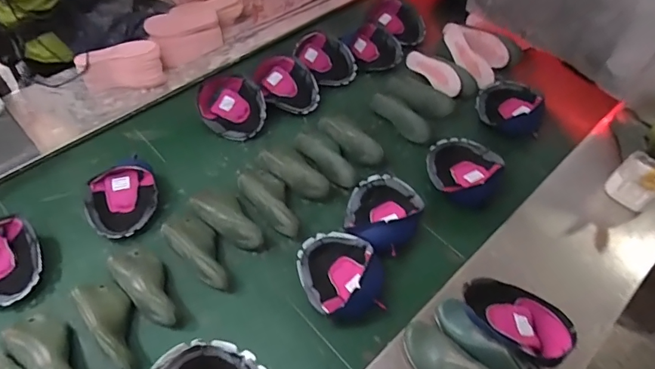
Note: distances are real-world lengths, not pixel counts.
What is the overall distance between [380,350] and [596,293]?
1.389 ft

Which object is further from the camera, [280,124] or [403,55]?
[403,55]

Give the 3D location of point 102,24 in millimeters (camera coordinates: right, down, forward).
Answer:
(-566, -403, 1083)

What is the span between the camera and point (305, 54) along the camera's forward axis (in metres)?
1.121

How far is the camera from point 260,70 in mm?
1086

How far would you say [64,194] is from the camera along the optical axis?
2.849 feet

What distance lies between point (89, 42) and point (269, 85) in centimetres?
43.9

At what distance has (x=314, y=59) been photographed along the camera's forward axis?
1.120 m

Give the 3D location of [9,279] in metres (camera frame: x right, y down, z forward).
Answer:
(-0.573, 0.172, 0.775)

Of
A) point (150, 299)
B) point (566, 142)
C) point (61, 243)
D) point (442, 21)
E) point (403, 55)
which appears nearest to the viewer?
point (150, 299)

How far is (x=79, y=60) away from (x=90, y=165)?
0.894ft

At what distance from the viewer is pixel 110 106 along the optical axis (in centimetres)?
102.7

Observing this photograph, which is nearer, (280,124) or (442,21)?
(280,124)

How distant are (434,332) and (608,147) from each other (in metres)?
0.665

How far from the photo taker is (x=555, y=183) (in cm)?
119.0

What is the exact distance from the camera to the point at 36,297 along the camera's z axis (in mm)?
768

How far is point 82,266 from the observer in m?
0.797

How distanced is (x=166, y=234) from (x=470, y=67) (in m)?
0.854

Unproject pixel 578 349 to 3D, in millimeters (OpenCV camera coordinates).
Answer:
(409, 268, 699)

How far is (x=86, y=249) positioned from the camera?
81.6 cm

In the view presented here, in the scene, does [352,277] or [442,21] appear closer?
[352,277]

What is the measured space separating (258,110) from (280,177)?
0.675 feet

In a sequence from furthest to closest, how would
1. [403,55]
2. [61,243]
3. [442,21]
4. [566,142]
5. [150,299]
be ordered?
[442,21]
[403,55]
[566,142]
[61,243]
[150,299]
